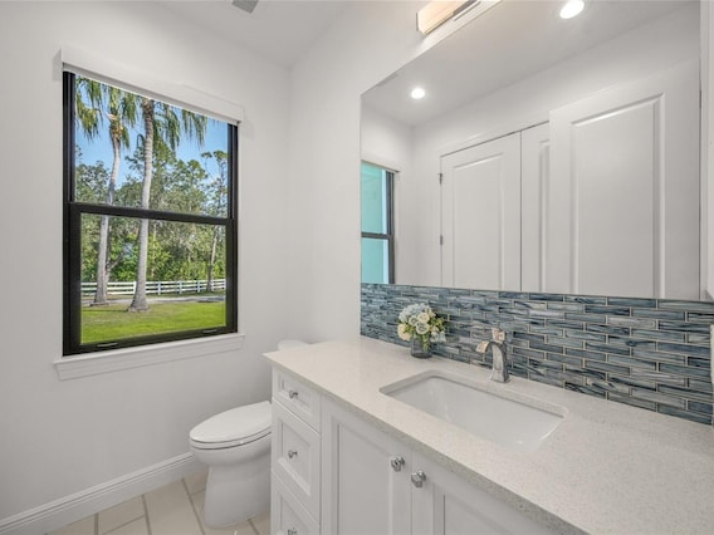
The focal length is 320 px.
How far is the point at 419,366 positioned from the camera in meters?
1.32

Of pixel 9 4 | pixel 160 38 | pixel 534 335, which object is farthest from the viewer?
pixel 160 38

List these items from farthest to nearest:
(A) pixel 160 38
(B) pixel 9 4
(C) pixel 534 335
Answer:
(A) pixel 160 38 → (B) pixel 9 4 → (C) pixel 534 335

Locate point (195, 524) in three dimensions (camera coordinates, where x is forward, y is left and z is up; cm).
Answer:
(162, 81, -128)

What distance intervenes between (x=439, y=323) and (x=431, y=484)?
2.27 ft

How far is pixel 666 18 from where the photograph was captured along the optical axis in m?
0.87

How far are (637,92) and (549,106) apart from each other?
0.23m

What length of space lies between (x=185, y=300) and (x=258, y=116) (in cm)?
138

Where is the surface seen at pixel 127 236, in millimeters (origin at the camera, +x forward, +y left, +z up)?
(1889, 1341, 180)

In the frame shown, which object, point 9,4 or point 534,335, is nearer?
point 534,335

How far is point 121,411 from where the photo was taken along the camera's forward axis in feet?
5.89

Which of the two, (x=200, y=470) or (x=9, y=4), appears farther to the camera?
(x=200, y=470)

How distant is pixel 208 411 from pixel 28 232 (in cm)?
136

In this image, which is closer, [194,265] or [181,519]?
[181,519]

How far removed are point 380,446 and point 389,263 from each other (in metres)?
0.96

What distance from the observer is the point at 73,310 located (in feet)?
5.57

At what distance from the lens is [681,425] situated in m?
0.83

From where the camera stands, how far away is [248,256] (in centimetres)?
227

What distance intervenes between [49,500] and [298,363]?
58.7 inches

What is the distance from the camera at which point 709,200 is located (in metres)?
0.63

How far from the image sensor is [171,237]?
2.05m

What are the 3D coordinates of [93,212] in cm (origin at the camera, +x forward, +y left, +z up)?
(175, 143, 30)

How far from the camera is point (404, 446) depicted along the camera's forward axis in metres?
0.84
